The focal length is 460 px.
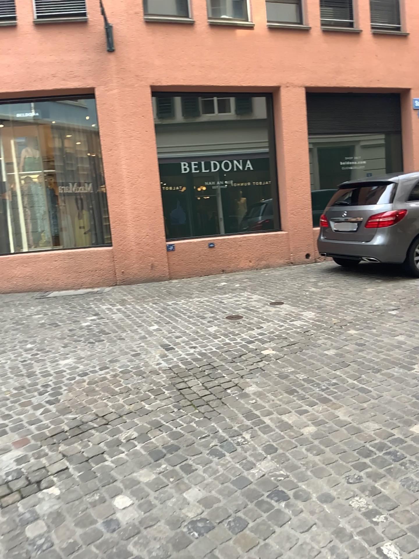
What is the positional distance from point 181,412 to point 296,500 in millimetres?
1115

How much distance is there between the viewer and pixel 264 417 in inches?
118

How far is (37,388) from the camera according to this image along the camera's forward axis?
359cm

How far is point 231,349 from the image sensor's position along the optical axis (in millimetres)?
4293

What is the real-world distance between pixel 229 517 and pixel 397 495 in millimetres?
797

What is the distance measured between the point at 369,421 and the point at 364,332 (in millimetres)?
1685

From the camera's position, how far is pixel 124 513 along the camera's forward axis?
2.17m

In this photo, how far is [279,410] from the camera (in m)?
3.07

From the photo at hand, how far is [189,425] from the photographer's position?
294cm

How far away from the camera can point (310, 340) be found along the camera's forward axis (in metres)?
4.33

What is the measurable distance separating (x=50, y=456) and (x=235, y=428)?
111 centimetres

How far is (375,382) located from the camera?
10.9 ft

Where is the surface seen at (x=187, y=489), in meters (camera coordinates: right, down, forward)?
(-0.10, 1.08, 2.32)

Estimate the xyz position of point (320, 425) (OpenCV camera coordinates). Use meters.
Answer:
(0.68, 0.93, 2.83)

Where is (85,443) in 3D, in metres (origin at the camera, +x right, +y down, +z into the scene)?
(-0.74, 1.02, 2.80)

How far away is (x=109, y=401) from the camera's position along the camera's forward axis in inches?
131
